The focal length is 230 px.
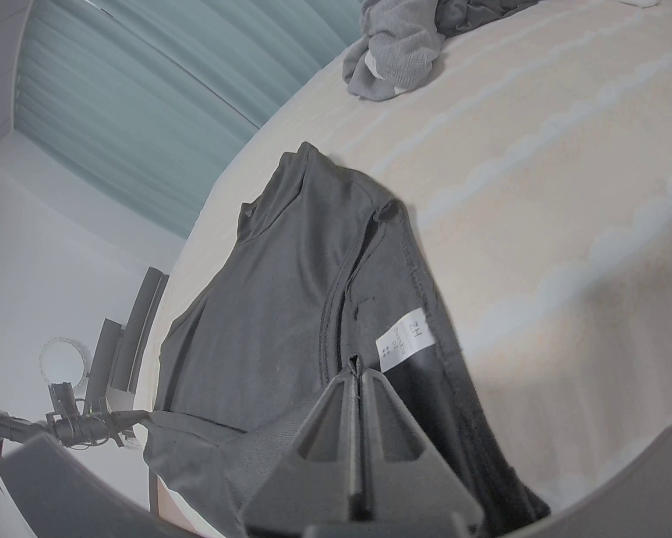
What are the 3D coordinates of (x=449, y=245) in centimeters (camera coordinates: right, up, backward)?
(6.1, 1.2, -11.4)

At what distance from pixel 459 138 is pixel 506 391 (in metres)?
0.159

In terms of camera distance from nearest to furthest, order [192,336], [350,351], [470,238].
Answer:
1. [470,238]
2. [350,351]
3. [192,336]

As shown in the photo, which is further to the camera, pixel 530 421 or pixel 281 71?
pixel 281 71

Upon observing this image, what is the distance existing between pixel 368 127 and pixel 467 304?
22.2 cm

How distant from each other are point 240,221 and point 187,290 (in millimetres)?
340

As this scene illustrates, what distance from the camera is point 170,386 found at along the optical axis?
0.312 m

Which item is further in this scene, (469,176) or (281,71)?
(281,71)

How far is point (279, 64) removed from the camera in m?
1.022

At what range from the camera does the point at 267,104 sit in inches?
48.41

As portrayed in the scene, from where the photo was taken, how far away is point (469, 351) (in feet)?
0.288

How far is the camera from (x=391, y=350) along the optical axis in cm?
10.8

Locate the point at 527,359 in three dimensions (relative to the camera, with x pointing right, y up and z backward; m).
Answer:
(0.075, -0.037, -0.069)

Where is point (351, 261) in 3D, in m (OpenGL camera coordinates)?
(0.011, 0.005, -0.151)

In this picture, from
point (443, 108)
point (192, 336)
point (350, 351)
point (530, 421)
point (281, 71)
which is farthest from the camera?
point (281, 71)

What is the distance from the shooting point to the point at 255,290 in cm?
23.7

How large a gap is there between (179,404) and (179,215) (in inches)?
88.70

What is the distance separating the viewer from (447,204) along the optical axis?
0.408 ft

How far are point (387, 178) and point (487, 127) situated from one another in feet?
0.280

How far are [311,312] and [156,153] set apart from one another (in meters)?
2.079

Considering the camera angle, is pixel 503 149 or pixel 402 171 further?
pixel 402 171

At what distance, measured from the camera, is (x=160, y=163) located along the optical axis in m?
1.472

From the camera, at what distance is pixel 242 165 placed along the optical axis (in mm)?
779
